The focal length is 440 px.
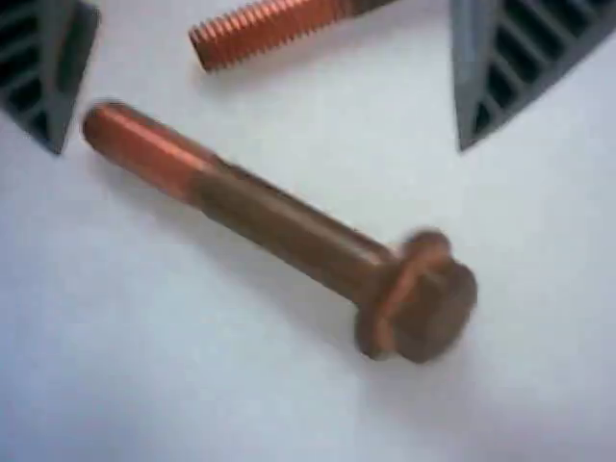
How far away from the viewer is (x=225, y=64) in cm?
13.4

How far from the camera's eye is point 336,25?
0.415 feet

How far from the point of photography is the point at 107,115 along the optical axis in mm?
138

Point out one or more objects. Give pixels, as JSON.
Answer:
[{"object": "crosswise bolt", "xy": [290, 232]}]

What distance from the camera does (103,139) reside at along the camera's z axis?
5.50 inches
